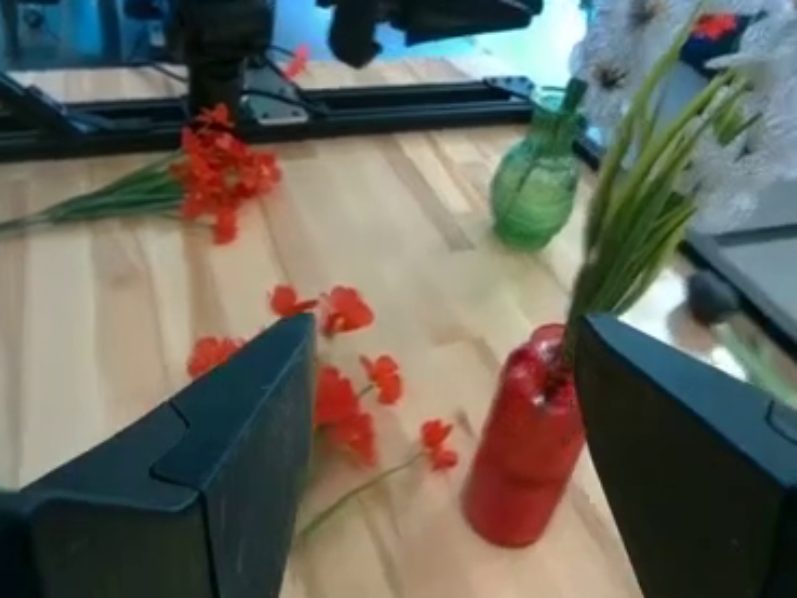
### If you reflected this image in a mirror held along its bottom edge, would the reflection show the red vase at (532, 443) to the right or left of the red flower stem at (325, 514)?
right

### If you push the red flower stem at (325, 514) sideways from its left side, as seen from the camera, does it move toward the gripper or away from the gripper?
toward the gripper

